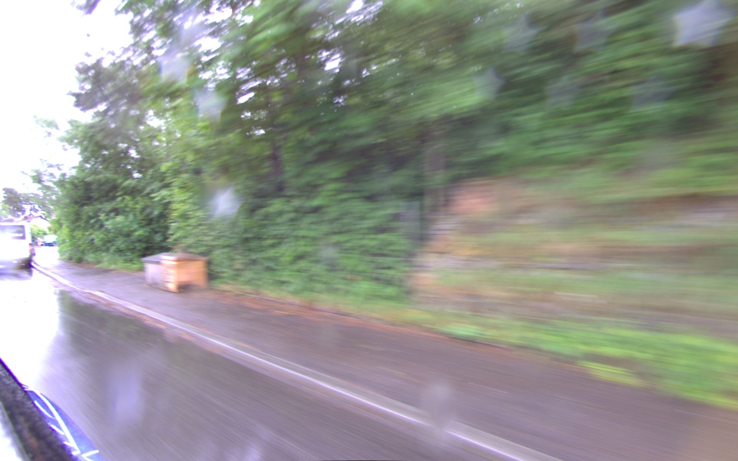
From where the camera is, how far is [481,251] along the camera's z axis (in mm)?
5097

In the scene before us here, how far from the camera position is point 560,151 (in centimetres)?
510

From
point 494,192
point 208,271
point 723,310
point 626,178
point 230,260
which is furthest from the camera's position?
point 208,271

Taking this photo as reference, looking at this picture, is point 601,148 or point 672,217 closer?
point 672,217

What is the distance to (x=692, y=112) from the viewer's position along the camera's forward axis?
3988 millimetres

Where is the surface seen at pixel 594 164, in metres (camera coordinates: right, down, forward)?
(2.80, -0.76, 4.65)

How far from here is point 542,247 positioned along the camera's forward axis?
15.0 ft

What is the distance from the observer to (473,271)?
5.00m

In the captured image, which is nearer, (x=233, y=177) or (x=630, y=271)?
(x=630, y=271)

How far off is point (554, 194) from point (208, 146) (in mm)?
8644

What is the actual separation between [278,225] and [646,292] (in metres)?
6.23

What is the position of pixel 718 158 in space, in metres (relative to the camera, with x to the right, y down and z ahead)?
(3.52, -0.68, 3.79)

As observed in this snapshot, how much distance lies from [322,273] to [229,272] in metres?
3.56

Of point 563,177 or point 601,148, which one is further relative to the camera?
point 563,177

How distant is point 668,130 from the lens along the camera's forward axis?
4.43 metres

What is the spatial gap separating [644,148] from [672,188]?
21.7 inches

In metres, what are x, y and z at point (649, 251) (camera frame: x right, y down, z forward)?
(2.89, 0.22, 3.87)

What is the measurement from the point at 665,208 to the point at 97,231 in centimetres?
1805

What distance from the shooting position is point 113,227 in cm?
1443

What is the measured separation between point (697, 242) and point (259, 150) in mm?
7738

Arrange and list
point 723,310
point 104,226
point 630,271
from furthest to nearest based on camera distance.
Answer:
point 104,226, point 630,271, point 723,310

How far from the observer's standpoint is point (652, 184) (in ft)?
13.4

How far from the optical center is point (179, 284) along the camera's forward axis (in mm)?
8844
